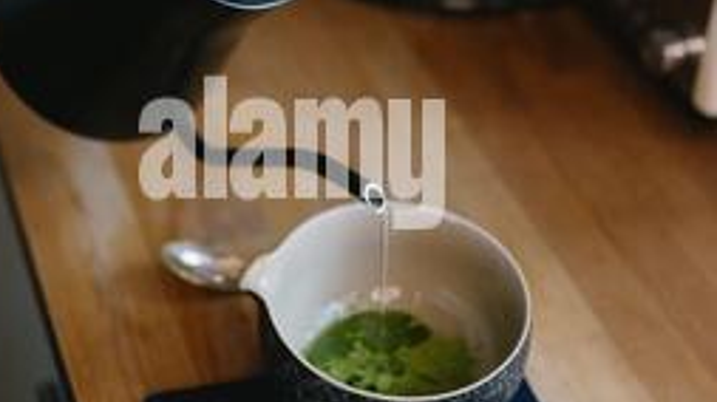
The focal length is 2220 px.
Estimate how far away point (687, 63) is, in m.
1.18
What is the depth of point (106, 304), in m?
1.10
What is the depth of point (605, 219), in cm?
114.6
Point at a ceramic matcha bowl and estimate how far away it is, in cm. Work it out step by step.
Pixel: (426, 290)
Edge pixels: (239, 287), (525, 358)
Span in the image = √((525 - 239)² + (358 - 287)²) = 295 px
Physical span ≈ 13.8 cm
Depth = focal length · physical span / span in the image = 2220 · 13.8 / 295 = 103.9 cm
